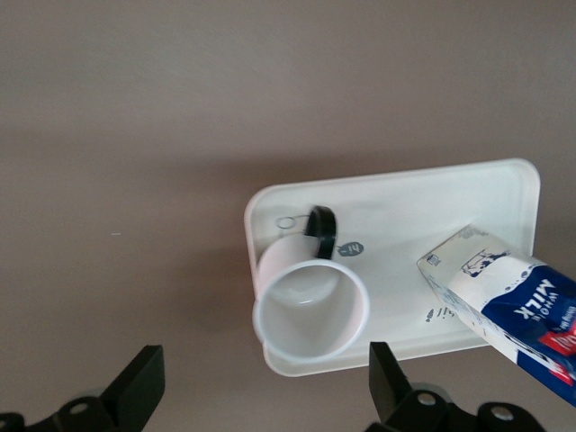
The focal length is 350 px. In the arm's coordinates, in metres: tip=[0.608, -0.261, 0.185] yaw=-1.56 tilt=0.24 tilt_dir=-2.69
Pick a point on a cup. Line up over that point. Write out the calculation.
Cup: at (312, 305)
Where the gripper would land: (259, 225)
Error right in the image: about 0.053 m
Error up in the image: about -0.095 m
Image right, in the arm's axes = (cos(yaw), sin(yaw)) = (cos(-1.56), sin(-1.56)) = (0.011, -1.000)
Image up, in the arm's axes = (-sin(yaw), cos(yaw)) = (1.000, 0.011)
Move = error right * image right + error up * image up = 0.053 * (0.011, -1.000) + (-0.095) * (1.000, 0.011) = (-0.094, -0.054) m
New position = tip + move = (0.608, -0.261) + (-0.094, -0.054) = (0.514, -0.315) m
Distance to move = sqrt((-0.094)^2 + (-0.054)^2) = 0.108 m
Already lined up (within 0.02 m)? 0.108 >= 0.02, so no
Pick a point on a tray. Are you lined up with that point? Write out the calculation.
Tray: at (394, 216)
Where the gripper would land: (259, 225)
Error right in the image: about 0.140 m
Error up in the image: about 0.001 m
Image right, in the arm's axes = (cos(yaw), sin(yaw)) = (cos(-1.56), sin(-1.56)) = (0.011, -1.000)
Image up, in the arm's axes = (-sin(yaw), cos(yaw)) = (1.000, 0.011)
Move = error right * image right + error up * image up = 0.140 * (0.011, -1.000) + 0.001 * (1.000, 0.011) = (0.003, -0.140) m
New position = tip + move = (0.608, -0.261) + (0.003, -0.140) = (0.611, -0.401) m
Distance to move = sqrt(0.003^2 + (-0.140)^2) = 0.140 m
Lined up (within 0.02 m)? 0.140 >= 0.02, so no
